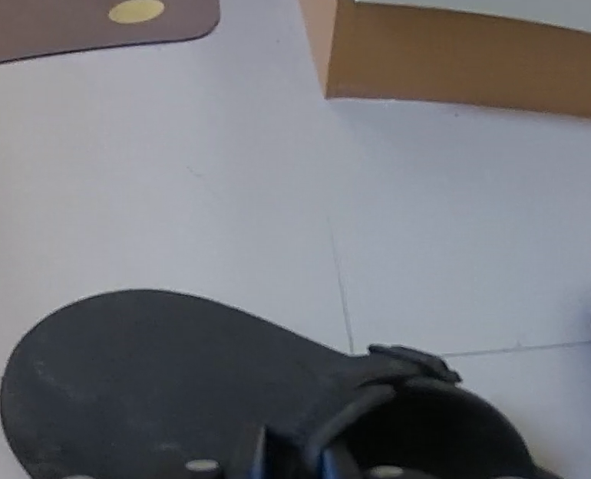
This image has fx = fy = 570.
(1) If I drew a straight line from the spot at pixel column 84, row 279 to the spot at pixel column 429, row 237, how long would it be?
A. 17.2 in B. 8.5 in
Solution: B
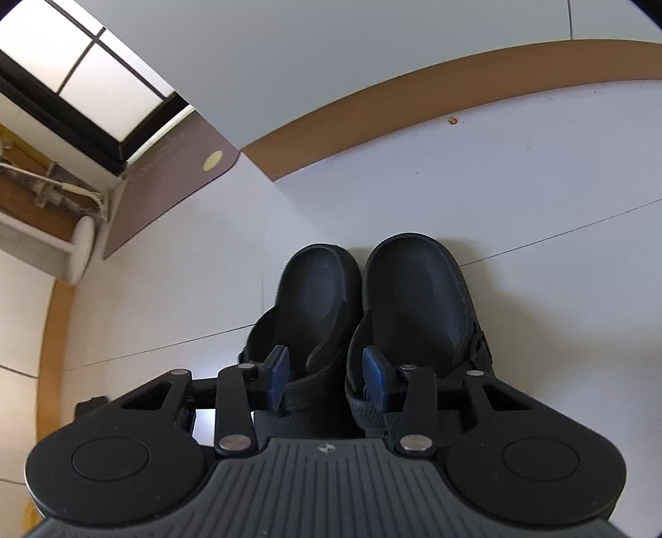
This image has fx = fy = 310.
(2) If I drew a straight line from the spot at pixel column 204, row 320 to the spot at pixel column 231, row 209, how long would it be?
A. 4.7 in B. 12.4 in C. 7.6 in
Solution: C
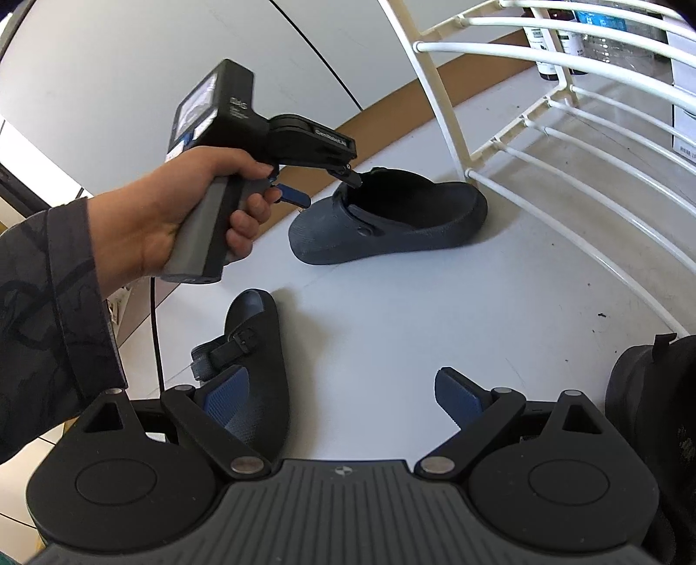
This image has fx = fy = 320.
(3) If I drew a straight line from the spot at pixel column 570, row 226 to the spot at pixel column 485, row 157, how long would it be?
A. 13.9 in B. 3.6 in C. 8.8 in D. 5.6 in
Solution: D
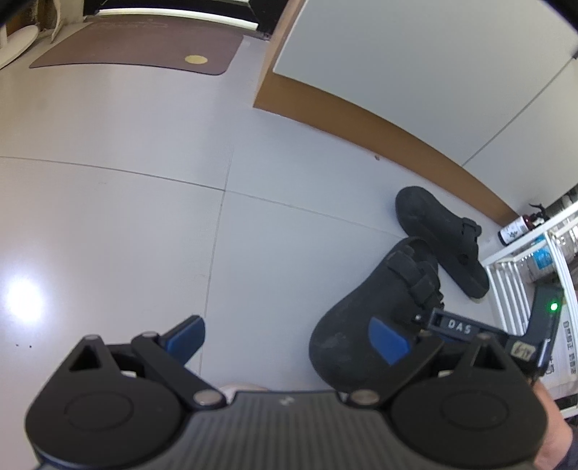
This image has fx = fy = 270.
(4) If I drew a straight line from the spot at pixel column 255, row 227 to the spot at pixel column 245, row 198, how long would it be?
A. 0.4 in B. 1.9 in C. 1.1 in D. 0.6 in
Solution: B
